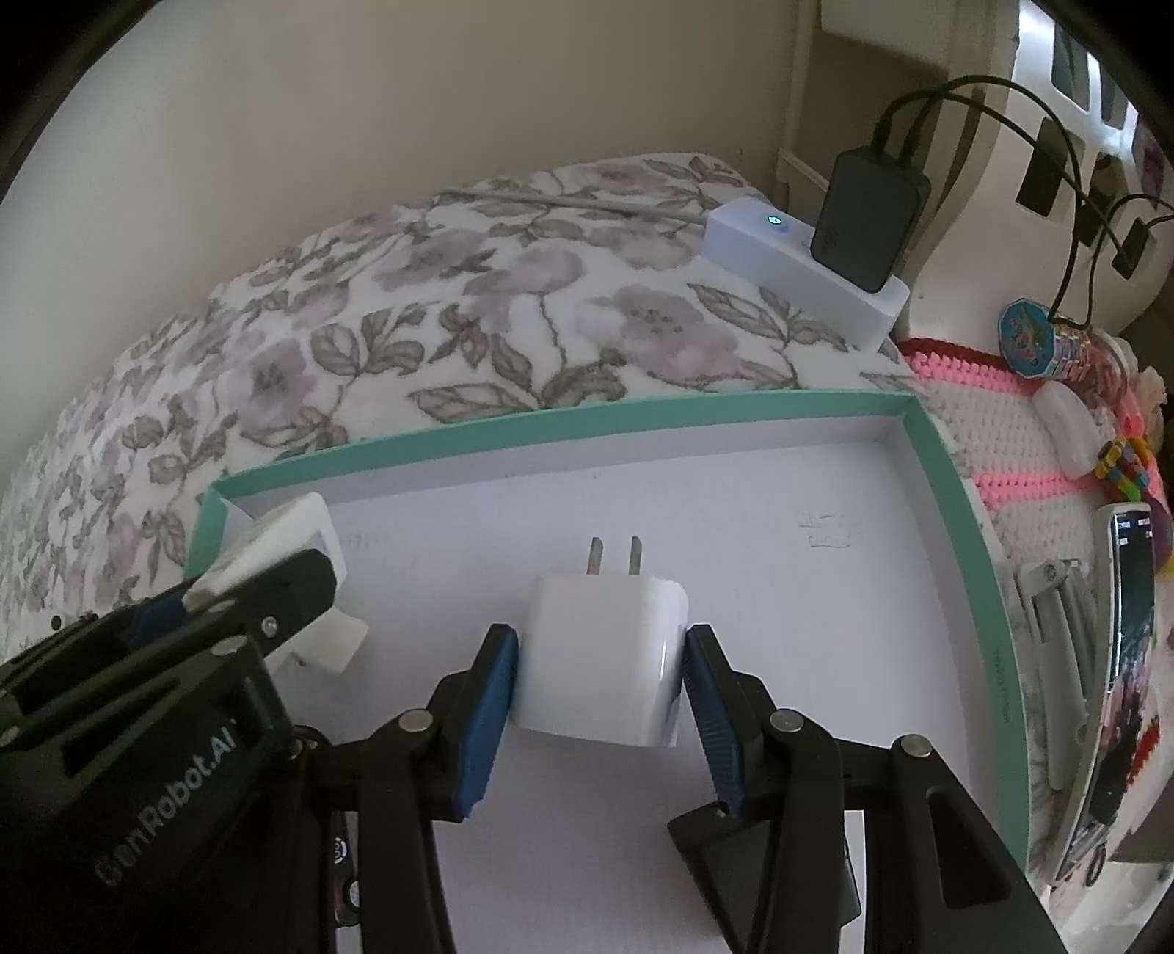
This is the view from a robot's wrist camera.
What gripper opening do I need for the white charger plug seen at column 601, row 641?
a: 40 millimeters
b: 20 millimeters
a: 40 millimeters
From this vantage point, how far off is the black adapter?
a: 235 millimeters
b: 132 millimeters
b: 132 millimeters
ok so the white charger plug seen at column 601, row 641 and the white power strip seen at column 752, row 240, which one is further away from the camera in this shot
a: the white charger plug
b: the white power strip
b: the white power strip
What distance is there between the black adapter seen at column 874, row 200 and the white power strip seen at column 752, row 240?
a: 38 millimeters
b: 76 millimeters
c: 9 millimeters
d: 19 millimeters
b: 76 millimeters
